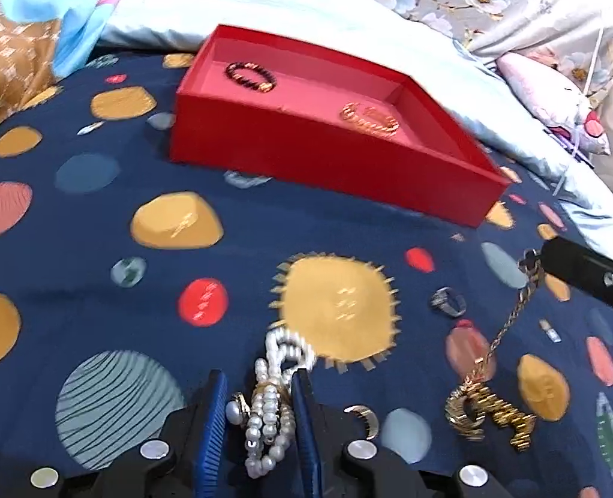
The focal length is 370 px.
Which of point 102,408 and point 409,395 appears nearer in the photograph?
point 102,408

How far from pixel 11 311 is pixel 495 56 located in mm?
1423

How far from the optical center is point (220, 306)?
154mm

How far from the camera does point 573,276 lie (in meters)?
0.13

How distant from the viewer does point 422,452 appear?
0.14 metres

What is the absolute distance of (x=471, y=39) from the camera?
1054 mm

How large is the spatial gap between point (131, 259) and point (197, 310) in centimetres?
4.1

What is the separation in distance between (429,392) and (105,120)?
10.85 inches

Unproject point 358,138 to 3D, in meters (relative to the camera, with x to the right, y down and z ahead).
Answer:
(0.033, -0.067, 0.217)

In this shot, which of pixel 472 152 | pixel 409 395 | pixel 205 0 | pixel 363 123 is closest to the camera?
pixel 409 395

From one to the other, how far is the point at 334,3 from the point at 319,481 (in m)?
1.15

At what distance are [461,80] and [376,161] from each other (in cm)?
67.0

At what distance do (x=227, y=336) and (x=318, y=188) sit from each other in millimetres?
129

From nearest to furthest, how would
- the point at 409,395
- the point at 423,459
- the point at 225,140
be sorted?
the point at 423,459, the point at 409,395, the point at 225,140

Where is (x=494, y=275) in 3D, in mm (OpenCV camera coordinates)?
(138, 16, 244)

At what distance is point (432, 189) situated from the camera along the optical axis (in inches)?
9.76

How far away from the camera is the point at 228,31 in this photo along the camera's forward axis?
35.6cm

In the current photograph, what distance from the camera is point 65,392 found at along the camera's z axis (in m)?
0.10

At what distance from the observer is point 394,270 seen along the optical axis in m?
0.21

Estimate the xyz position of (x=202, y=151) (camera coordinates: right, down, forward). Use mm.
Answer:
(-62, -61, 214)

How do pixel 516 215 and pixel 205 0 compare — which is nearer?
pixel 516 215

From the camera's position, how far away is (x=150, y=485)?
2.37 inches

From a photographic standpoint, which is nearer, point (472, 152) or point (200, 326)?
point (200, 326)
